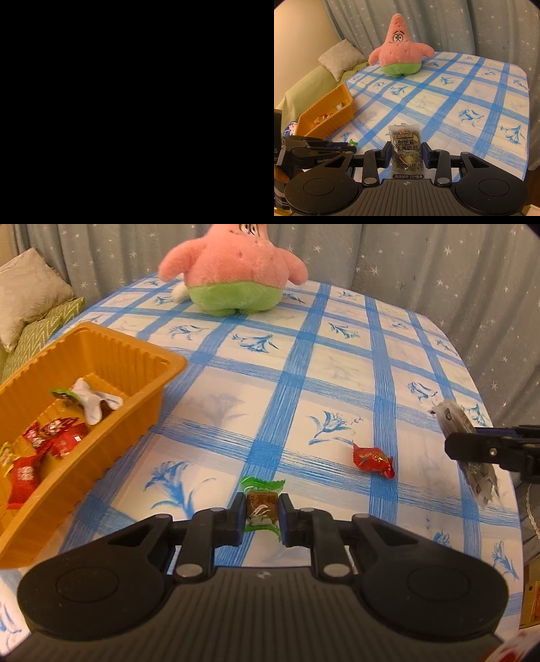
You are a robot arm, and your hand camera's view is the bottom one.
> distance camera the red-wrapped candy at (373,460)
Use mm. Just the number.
213
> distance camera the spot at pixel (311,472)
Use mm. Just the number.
220
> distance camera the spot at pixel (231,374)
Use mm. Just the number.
293
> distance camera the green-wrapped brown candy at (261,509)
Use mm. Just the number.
139
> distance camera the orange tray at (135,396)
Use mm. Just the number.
173
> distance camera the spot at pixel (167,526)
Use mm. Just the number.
88
